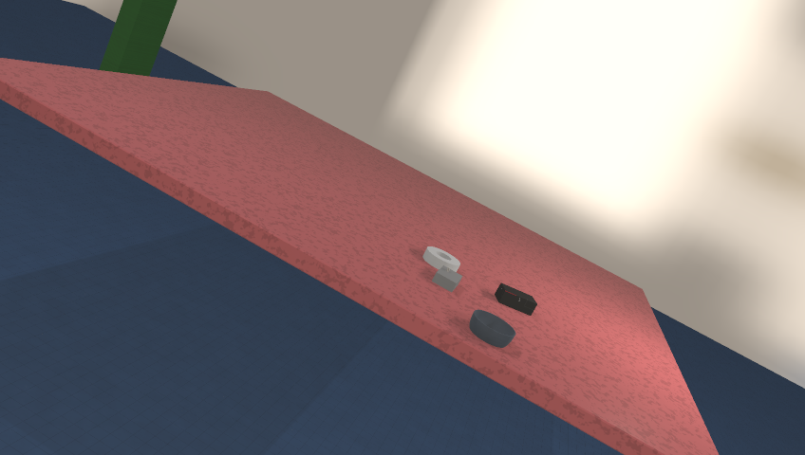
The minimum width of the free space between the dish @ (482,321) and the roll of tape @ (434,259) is 19.5 centimeters.
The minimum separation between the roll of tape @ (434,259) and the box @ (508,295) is 8.2 centimeters.
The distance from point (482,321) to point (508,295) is 17.1 centimeters.
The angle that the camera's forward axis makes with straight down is 76°.
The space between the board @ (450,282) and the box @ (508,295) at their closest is 8.3 centimeters.
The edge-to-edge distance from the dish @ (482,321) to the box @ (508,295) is 15.9 centimeters.
